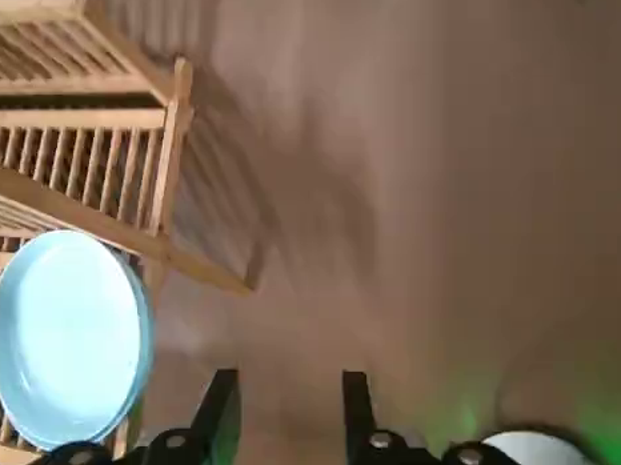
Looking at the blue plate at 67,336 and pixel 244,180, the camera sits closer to the blue plate at 67,336.
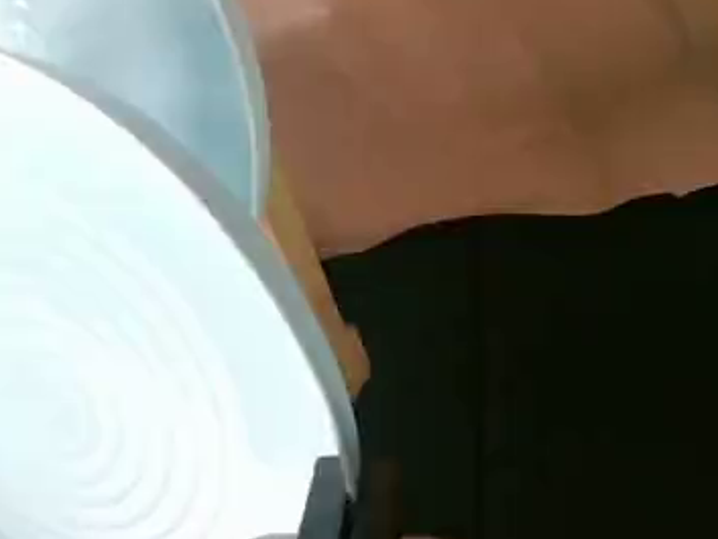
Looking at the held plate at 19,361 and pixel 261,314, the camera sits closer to pixel 261,314.
